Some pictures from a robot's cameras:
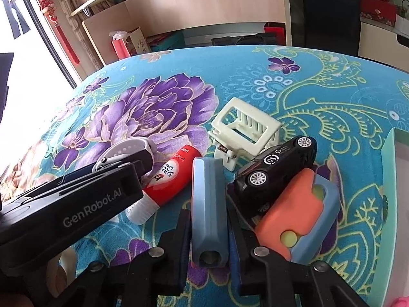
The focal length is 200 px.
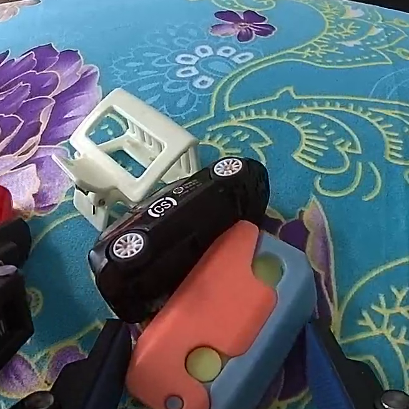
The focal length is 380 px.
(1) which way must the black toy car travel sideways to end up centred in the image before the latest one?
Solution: left
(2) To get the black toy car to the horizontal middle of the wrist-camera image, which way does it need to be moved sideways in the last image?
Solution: right
